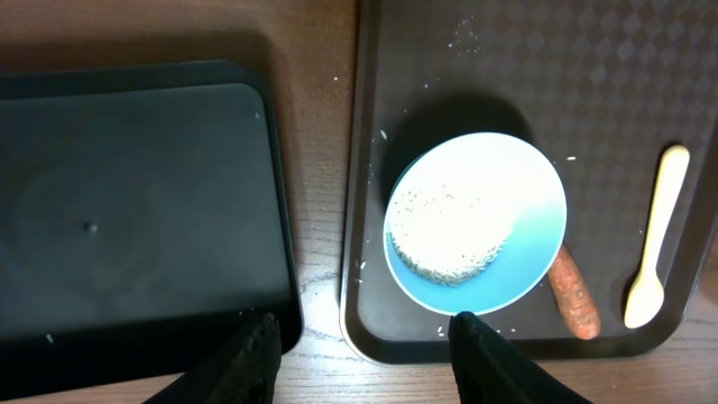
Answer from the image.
If the light blue cup at [491, 162] and the pale yellow spoon at [646, 290] got mixed up and traded places, where would the pale yellow spoon at [646, 290] sit relative to the light blue cup at [491, 162] afterward, right or left?
Left
Suppose the light blue cup at [491, 162] is moved to where the pale yellow spoon at [646, 290] now sits. Which way does it go in the image, right or left?
Right
